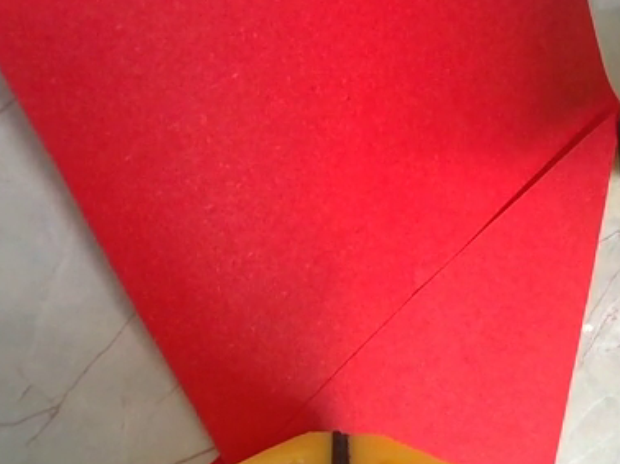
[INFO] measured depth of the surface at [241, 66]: 8.2 cm
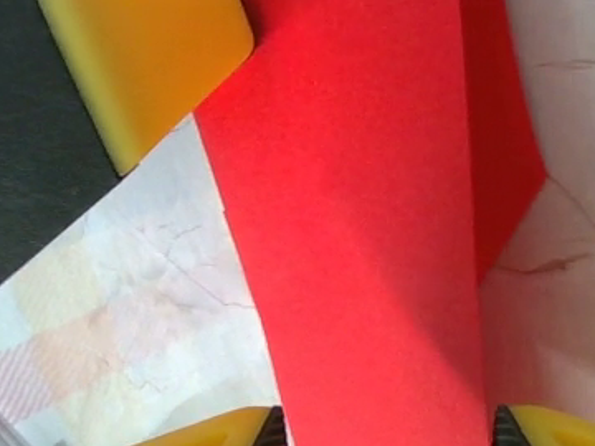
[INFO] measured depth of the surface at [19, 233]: 10.9 cm
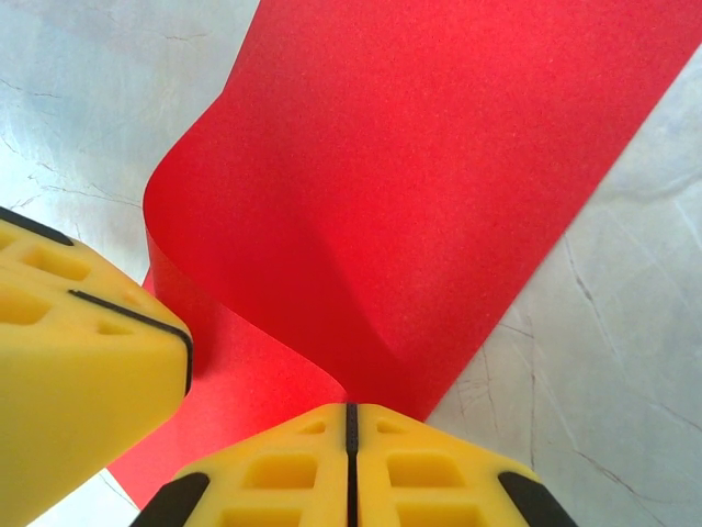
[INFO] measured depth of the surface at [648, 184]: 7.8 cm
